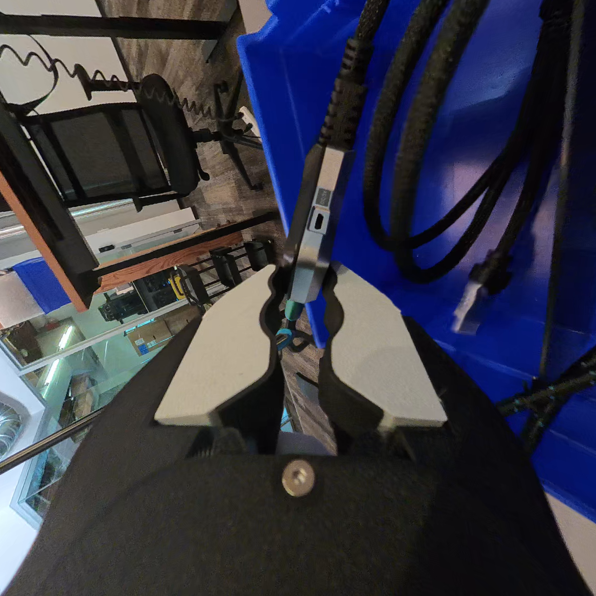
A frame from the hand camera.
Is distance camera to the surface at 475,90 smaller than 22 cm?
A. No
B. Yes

B.

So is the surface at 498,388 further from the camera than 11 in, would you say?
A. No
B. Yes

A.

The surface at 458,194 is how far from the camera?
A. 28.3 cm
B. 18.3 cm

B.

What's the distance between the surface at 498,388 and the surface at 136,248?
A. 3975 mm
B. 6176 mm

A.

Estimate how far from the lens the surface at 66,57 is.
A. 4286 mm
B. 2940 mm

B.

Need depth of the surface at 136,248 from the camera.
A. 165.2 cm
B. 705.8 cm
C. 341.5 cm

C.

